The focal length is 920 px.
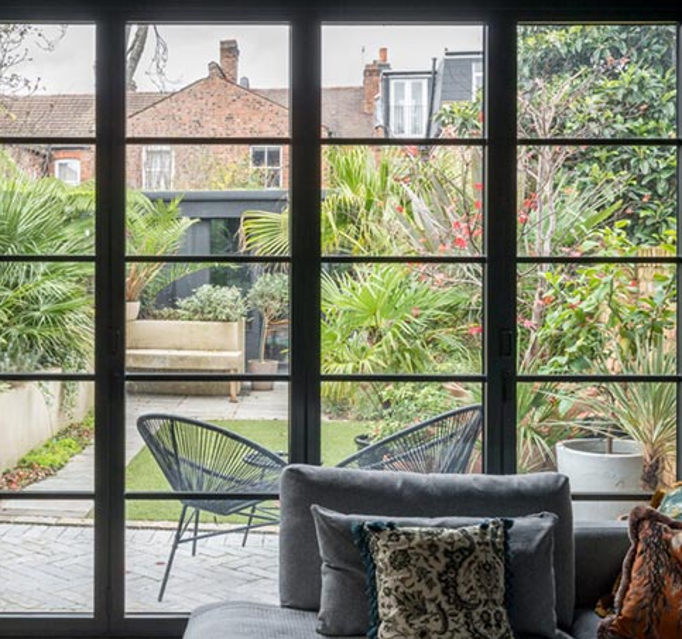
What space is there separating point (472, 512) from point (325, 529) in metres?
0.54

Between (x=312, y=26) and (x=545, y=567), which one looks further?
(x=312, y=26)

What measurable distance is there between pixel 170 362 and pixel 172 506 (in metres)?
0.62

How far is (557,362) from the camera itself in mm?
4016

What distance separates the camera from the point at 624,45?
4038 mm

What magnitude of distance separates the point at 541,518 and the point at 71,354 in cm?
201

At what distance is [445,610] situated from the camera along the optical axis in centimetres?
283

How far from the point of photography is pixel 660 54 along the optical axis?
160 inches

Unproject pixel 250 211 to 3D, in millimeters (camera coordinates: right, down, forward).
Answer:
(-387, -462, 3901)

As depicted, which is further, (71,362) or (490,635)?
(71,362)

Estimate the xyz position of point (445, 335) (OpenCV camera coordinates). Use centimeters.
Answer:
(44, 7, 398)

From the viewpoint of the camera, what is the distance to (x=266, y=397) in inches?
154

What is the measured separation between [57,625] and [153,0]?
2.68 meters

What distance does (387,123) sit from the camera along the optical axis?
3948mm

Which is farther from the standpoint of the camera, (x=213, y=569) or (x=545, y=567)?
(x=213, y=569)

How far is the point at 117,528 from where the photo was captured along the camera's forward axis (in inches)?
152

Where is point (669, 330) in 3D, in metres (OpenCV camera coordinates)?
(1.40, 0.04, 4.07)

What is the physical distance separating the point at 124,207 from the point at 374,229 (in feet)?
3.52

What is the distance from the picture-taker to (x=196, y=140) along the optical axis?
12.7 ft

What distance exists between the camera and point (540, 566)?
3072mm

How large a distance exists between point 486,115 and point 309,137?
0.76m
